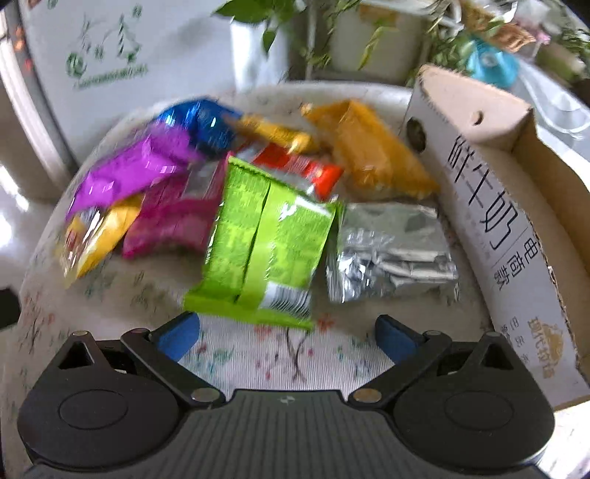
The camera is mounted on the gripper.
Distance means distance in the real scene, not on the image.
What's the distance between the spot at (x=279, y=324) and the spot at (x=202, y=67)? No need to be exact.
Answer:
They're about 36cm apart.
Work out how far the spot at (x=202, y=67) is from the camera's viewpoint. No need to be exact.
Answer:
The spot at (x=202, y=67) sits about 31cm away.
Which one's further back, the spot at (x=259, y=102) or the spot at (x=121, y=192)?
Answer:
The more distant is the spot at (x=259, y=102).
Please compute the straight-line distance between the spot at (x=120, y=60) and the spot at (x=259, y=102). No need to be exact.
Answer:
26cm or so.
I want to know how far the spot at (x=279, y=324) is from the camera. No need to be exact.
Answer:
Looks like 14cm.
How far back from the lens is the spot at (x=159, y=130)? No need to be exact.
Answer:
It's about 16cm away.
Tell me the distance from the viewpoint to the spot at (x=120, y=60). No need to be exact.
Answer:
Approximately 30cm.
Where along the depth axis is the spot at (x=167, y=235), counting from the camera? No need to be exact.
Answer:
15cm.
